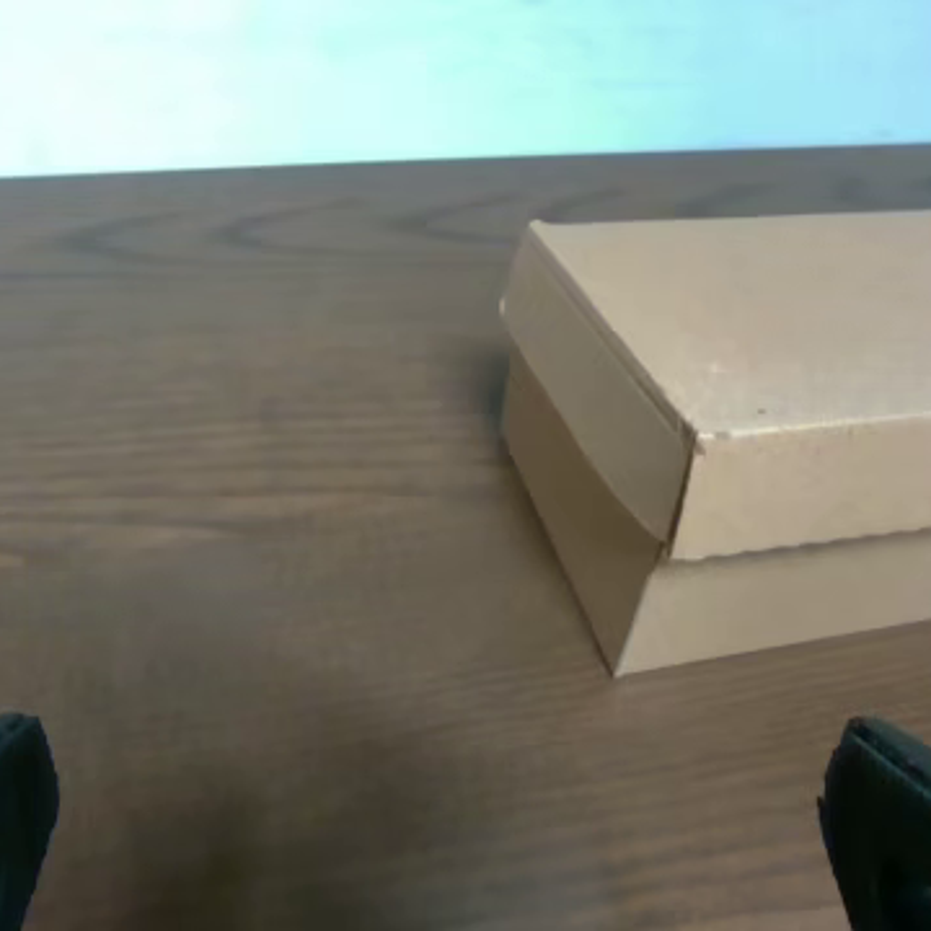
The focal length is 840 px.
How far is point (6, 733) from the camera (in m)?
0.087
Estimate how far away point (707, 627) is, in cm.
27.4
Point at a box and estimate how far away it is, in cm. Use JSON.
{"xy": [854, 417], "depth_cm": 22.1}
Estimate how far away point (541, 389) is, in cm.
31.6
